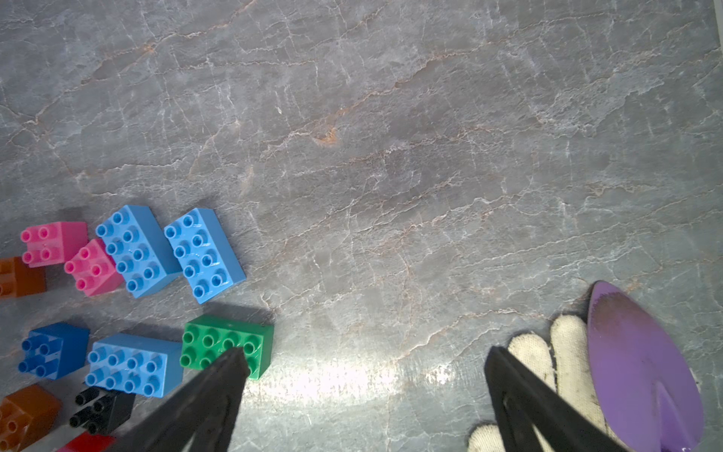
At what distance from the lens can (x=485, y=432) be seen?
0.634 ft

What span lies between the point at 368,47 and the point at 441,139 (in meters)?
0.094

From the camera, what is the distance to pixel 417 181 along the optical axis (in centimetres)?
20.4

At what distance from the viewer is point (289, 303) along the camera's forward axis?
209 millimetres

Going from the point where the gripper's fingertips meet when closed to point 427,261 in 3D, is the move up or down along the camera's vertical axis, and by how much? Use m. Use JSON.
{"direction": "up", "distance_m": 0.019}

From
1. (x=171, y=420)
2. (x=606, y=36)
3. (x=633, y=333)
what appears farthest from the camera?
(x=606, y=36)

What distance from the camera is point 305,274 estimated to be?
0.685ft

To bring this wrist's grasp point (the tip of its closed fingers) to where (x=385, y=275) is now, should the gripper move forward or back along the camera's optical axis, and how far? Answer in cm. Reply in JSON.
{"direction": "forward", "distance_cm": 10.9}

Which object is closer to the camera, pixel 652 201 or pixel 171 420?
pixel 171 420

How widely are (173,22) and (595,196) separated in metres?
0.376

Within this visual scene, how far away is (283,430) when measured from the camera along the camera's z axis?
0.206 meters

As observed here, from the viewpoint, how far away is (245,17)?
0.217 meters

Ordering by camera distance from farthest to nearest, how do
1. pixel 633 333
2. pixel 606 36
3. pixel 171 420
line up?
pixel 606 36 → pixel 633 333 → pixel 171 420

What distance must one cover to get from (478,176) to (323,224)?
0.129 metres

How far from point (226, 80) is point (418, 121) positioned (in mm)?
167

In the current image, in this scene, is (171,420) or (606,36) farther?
(606,36)

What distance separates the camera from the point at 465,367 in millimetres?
198

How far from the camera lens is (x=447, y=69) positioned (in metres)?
0.205

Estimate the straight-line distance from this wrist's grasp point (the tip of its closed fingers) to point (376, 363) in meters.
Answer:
0.122

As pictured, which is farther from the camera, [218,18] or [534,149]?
[218,18]

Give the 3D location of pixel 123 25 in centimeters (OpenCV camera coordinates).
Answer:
(-21.4, -16.1, 22.5)

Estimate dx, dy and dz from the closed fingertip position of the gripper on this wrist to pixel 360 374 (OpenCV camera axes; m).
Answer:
(-0.003, 0.065, 0.108)

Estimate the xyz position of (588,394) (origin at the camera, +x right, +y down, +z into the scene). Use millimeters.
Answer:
(165, 121, 186)

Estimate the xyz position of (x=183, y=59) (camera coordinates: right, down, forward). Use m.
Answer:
(-0.157, -0.130, 0.220)

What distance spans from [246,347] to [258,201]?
0.107 meters

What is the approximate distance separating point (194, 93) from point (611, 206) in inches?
13.79

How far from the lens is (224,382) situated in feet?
0.278
